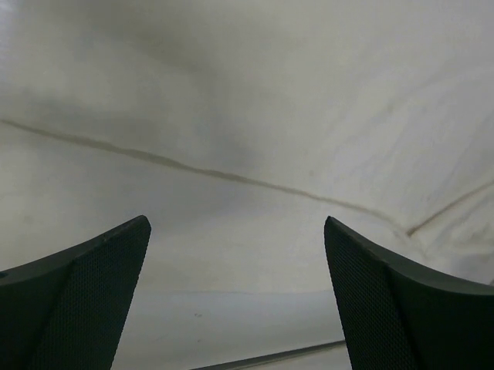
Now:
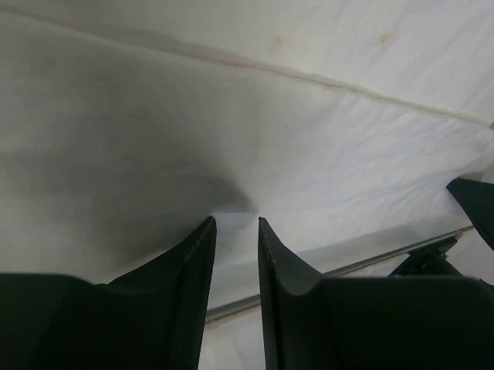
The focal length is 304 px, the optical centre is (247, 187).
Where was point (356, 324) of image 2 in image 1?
on the gripper
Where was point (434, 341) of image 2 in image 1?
on the gripper
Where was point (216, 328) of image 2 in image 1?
out of view
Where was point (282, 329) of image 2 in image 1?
on the gripper
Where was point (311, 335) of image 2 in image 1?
on the gripper
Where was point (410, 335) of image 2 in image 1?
on the gripper
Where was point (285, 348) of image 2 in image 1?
on the gripper
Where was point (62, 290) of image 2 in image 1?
on the gripper
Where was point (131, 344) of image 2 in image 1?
on the gripper
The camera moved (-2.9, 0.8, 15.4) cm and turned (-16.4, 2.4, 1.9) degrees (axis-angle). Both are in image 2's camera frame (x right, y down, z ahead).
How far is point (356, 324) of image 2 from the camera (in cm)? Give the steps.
In image 1: it moves with the camera, so can't triangulate
Depth ≈ 3.1 cm
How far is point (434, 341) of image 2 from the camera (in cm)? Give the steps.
In image 1: it moves with the camera, so can't triangulate
Depth ≈ 3.0 cm
